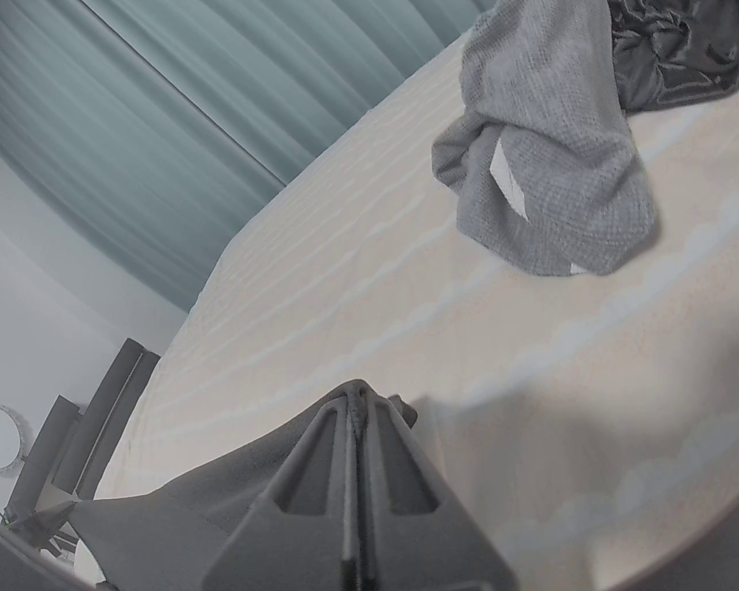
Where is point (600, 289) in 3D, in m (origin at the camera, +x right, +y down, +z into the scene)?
(0.123, 0.001, 0.139)

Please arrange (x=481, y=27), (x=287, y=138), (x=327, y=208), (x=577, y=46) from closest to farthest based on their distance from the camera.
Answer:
1. (x=577, y=46)
2. (x=481, y=27)
3. (x=327, y=208)
4. (x=287, y=138)

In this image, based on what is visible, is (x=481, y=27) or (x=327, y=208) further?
(x=327, y=208)

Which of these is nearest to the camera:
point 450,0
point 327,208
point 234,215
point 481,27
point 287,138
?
point 481,27

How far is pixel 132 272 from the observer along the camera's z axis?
2.022 metres

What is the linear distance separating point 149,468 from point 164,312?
7.087 feet

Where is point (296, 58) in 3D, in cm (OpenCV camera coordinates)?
(-30.3, -99.0, 99.2)

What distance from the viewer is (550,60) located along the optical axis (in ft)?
0.400

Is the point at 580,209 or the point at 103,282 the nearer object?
the point at 580,209

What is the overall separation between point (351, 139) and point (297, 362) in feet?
2.356

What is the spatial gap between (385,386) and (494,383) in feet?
0.258

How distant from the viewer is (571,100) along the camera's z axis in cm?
11.7

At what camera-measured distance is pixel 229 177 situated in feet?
4.642

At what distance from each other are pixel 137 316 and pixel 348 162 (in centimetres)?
224.4

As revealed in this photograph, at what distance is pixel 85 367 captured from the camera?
5.282 feet

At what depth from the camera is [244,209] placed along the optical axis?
155.7 cm

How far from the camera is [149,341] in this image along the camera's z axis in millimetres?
1982

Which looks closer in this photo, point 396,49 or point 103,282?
point 396,49

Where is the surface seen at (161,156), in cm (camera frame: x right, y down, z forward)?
(-117.4, -74.3, 132.9)

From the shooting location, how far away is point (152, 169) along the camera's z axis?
1.386 m

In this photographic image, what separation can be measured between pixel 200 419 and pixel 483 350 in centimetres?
42.3

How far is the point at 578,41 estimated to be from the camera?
11.9 cm

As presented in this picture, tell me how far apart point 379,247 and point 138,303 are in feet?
8.150
